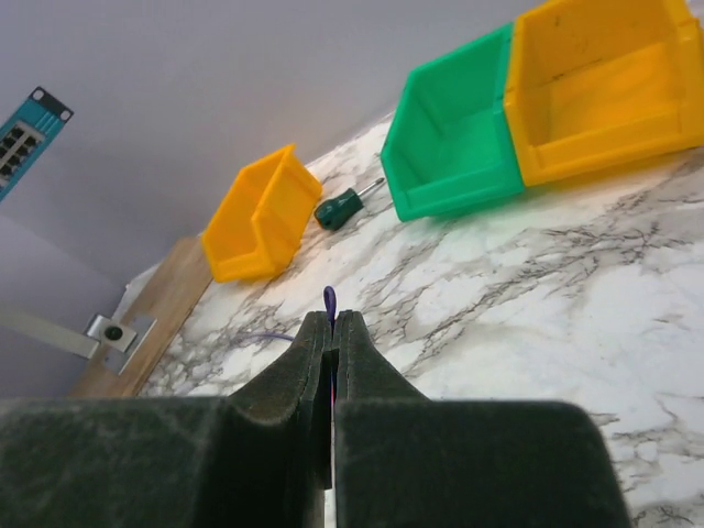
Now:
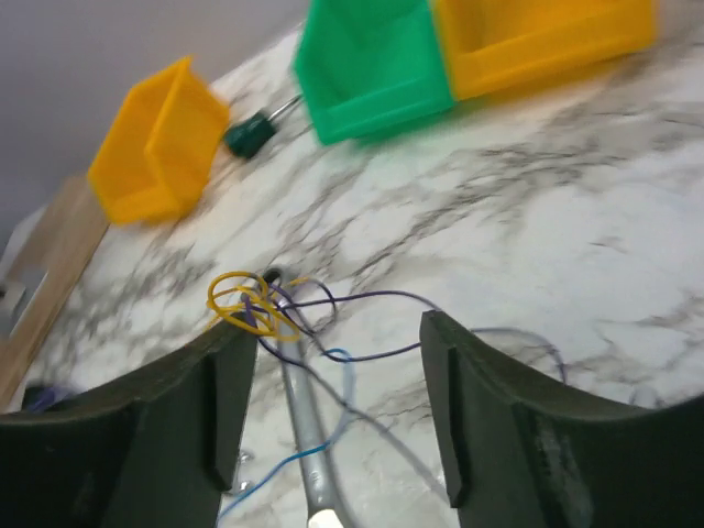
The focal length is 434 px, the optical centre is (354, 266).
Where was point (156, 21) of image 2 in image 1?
[268, 115]
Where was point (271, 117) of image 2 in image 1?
[357, 195]
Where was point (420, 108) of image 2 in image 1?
[492, 192]
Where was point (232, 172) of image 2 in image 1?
[320, 241]
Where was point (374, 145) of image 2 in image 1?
[449, 222]
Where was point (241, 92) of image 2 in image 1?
[332, 173]
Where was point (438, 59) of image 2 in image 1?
[508, 152]
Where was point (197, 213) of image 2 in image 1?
[287, 276]
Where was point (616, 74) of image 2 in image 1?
[678, 165]
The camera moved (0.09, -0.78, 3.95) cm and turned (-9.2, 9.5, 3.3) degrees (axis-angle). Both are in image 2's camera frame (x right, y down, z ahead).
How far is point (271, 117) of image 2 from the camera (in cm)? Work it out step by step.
Same point in image 1: (357, 195)
Lens distortion: small
With the camera's turn undone = (357, 195) rotated by (9.2, -9.5, -3.3) degrees = (277, 121)
Shift in x = 277 - 271 = 6 px, too small to triangulate
Estimated depth ~ 46.8 cm
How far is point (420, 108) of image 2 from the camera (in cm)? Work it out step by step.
Same point in image 1: (492, 192)
Lens distortion: small
With the camera's turn undone = (492, 192) rotated by (9.2, -9.5, -3.3) degrees = (414, 116)
Shift in y = 116 - 108 = 8 px, too small to triangulate
Estimated depth ~ 31.8 cm
